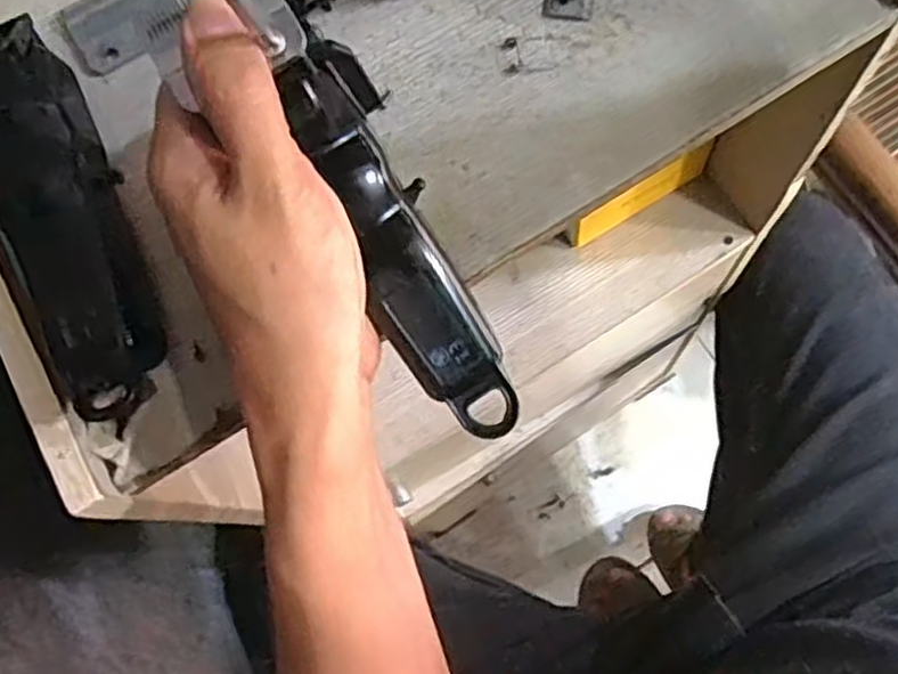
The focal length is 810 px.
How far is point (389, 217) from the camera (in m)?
0.288
